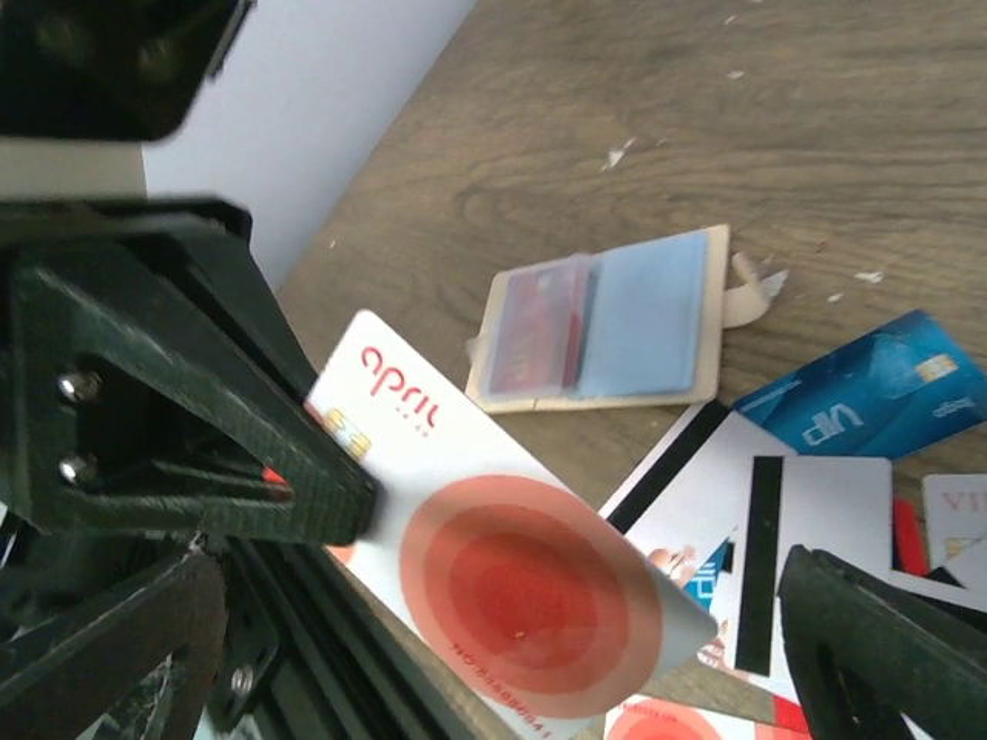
Operator: How wide is the red disc near [518, 581] from the gripper's point of view in m? A rough figure will do.
Robot: 0.05 m
Operator: How far do you reckon the red disc near [518, 581] is from the card near [896, 392] in m? A rough figure will do.
Robot: 0.20 m
